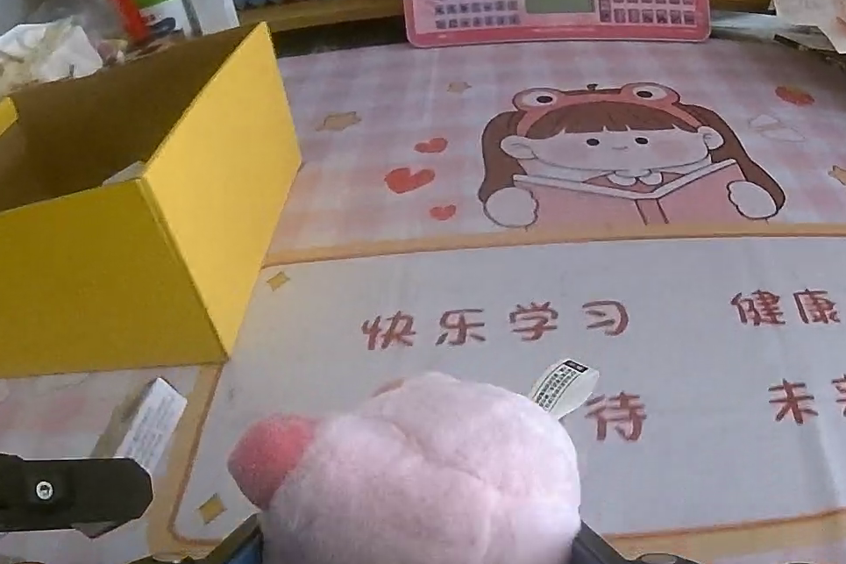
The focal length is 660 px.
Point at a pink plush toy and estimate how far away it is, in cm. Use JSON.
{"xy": [425, 535], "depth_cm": 11.1}
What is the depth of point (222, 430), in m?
0.316
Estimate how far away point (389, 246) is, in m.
0.395
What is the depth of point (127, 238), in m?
0.283
